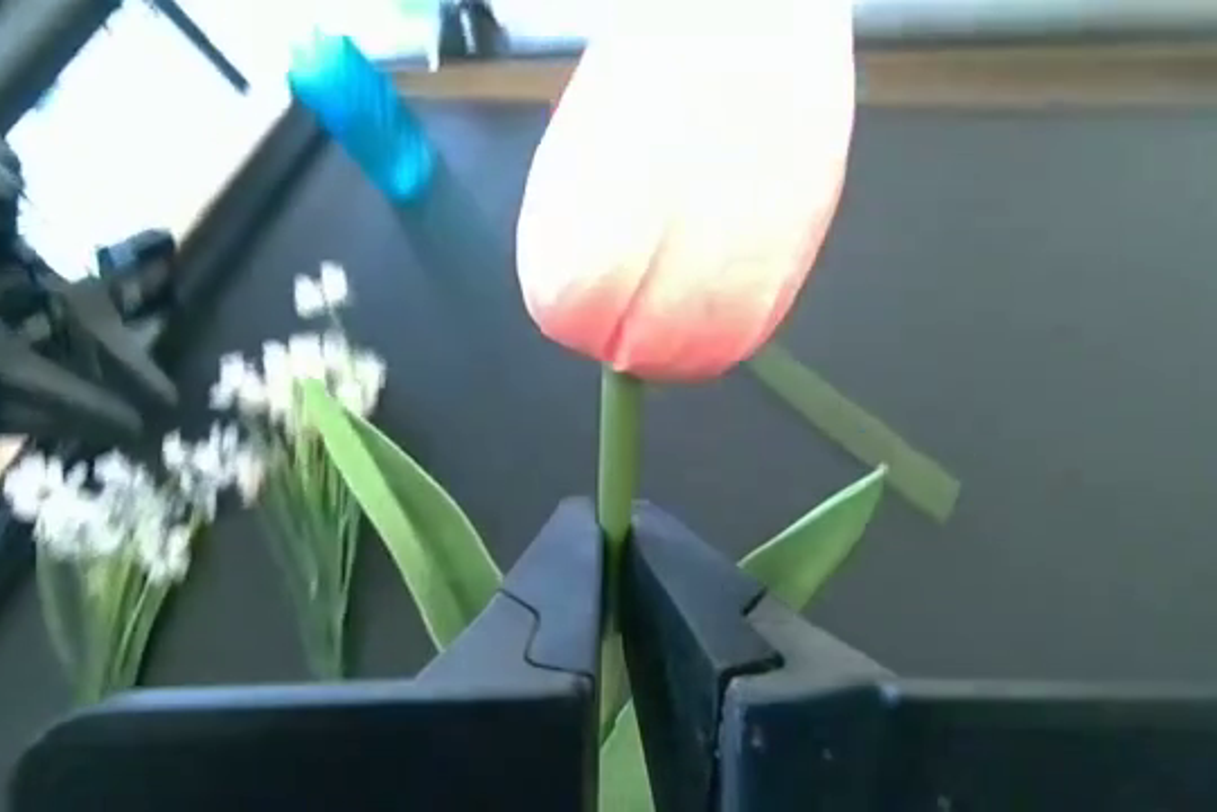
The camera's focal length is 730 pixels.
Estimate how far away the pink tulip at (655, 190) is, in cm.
8.3
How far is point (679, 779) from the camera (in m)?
0.075
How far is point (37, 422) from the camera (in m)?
0.326
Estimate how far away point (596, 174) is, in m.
0.082
